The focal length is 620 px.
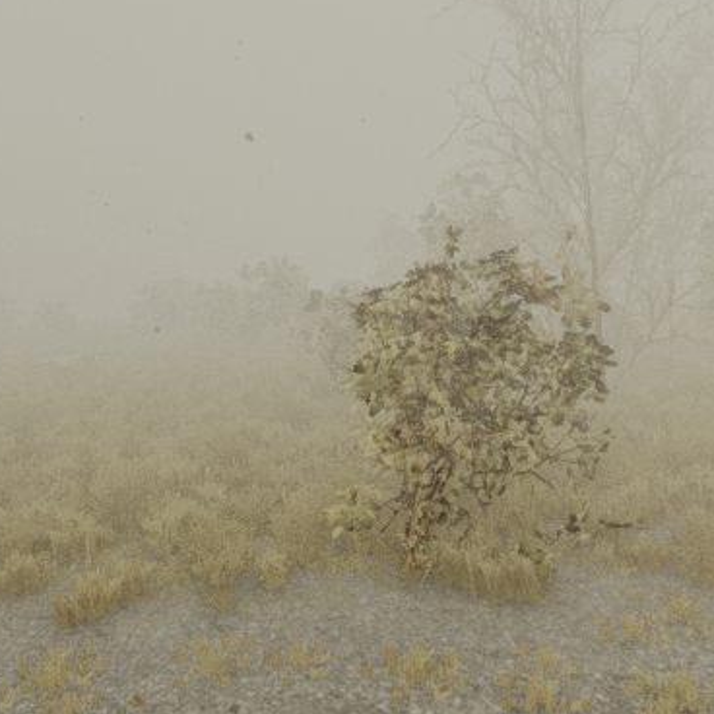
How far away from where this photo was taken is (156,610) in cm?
577

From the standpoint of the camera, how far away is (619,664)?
490 cm

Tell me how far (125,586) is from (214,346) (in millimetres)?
16977

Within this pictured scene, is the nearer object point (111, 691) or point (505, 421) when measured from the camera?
point (111, 691)

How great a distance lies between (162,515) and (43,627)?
1577 mm

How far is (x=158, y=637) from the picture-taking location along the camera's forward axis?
5.35 metres

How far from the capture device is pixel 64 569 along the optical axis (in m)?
6.48

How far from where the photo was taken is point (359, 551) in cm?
665

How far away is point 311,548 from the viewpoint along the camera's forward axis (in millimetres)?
6597

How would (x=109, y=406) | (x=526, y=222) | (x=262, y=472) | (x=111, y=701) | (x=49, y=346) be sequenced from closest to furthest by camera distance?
(x=111, y=701) → (x=262, y=472) → (x=109, y=406) → (x=526, y=222) → (x=49, y=346)

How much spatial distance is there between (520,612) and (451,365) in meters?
2.25

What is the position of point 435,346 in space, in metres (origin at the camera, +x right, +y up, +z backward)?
(0.70, 0.11, -5.82)

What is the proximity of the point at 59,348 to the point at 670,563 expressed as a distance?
93.0 feet

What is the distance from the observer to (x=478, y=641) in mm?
5219

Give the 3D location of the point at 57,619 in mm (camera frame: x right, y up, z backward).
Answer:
(-2752, -2384, -5641)

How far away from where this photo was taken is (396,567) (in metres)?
6.03

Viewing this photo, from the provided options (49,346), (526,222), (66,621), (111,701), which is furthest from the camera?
(49,346)

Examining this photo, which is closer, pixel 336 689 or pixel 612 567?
pixel 336 689

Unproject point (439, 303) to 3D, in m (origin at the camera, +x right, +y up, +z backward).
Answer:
(0.81, 0.55, -6.33)

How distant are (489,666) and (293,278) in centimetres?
2060

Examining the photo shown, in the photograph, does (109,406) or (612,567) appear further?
(109,406)

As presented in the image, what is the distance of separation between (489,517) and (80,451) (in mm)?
6202

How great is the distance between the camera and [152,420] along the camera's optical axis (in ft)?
42.1
